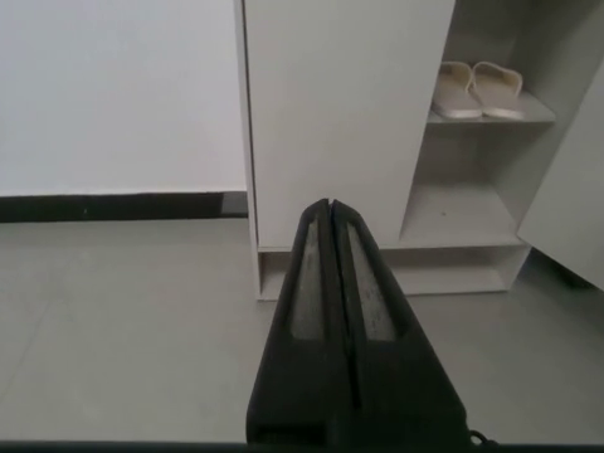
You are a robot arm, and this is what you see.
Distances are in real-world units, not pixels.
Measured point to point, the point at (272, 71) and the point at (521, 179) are 54.2cm apart.
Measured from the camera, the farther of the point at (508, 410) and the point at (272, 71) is the point at (508, 410).
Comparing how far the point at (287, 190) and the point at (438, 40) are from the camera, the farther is the point at (287, 190).
